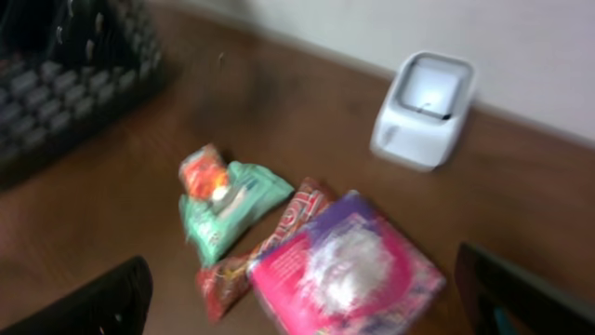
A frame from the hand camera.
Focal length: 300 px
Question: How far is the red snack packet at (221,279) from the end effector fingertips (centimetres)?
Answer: 22.6 centimetres.

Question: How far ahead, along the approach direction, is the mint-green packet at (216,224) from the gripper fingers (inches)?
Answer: 7.6 inches.

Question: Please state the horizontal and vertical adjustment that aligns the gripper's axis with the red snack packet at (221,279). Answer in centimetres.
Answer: 7.3 centimetres left, 15.3 centimetres down.

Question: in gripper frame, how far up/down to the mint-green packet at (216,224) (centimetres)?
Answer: 11.8 centimetres down.

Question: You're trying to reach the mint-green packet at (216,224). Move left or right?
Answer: Left.

